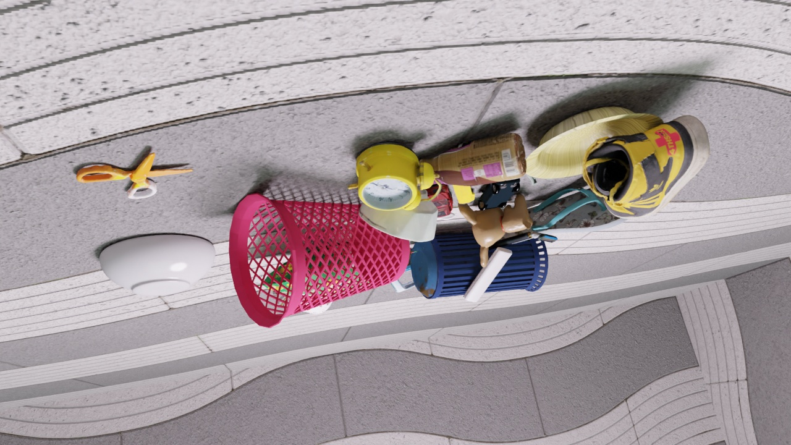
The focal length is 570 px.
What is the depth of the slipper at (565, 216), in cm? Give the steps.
Edge pixels: (498, 242), (607, 209)
True size across the line of sight ≈ 20.5 cm
Apparent size = √((607 - 498)² + (242 - 209)²) = 114 px
Depth = focal length × true size / apparent size = 570 × 20.5 / 114 = 102.5 cm
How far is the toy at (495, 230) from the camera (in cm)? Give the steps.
Edge pixels: (459, 204), (484, 267)
True size across the line of sight ≈ 11.9 cm
Apparent size = √((484 - 459)² + (267 - 204)²) = 68 px
Depth = focal length × true size / apparent size = 570 × 11.9 / 68 = 99.8 cm
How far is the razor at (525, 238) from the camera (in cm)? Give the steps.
Edge pixels: (494, 244), (557, 238)
True size across the line of sight ≈ 11.5 cm
Apparent size = √((557 - 494)² + (244 - 238)²) = 63 px
Depth = focal length × true size / apparent size = 570 × 11.5 / 63 = 104.0 cm
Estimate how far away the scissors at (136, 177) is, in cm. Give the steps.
Edge pixels: (76, 179), (192, 169)
True size across the line of sight ≈ 13.6 cm
Apparent size = √((192 - 76)² + (179 - 169)²) = 116 px
Depth = focal length × true size / apparent size = 570 × 13.6 / 116 = 66.8 cm
